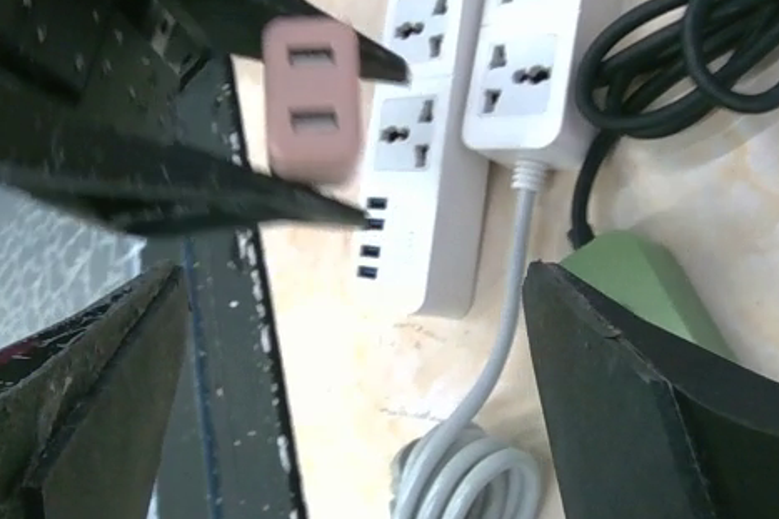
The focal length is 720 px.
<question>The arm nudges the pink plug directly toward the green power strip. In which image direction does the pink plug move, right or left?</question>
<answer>right</answer>
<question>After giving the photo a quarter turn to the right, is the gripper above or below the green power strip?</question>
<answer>above</answer>
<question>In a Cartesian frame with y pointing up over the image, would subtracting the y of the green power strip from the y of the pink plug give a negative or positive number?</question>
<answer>positive</answer>
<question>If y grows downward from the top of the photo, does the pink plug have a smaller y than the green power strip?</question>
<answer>yes</answer>
